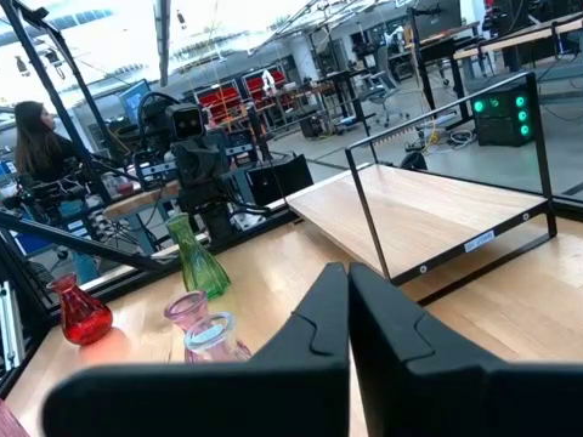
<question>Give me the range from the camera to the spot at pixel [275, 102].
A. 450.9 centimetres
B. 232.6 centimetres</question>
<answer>A</answer>
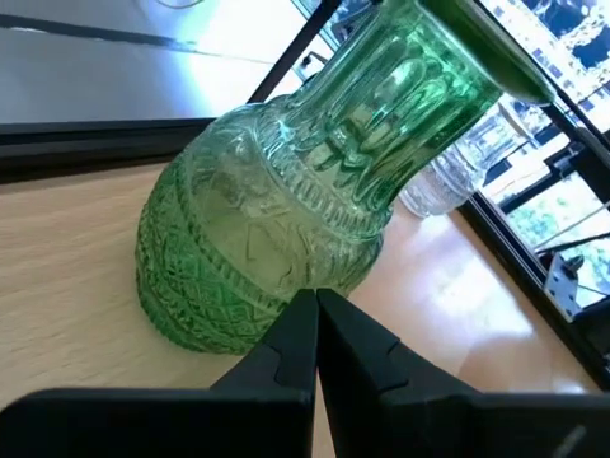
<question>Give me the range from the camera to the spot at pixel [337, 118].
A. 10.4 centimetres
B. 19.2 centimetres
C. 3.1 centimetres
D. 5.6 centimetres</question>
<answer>A</answer>
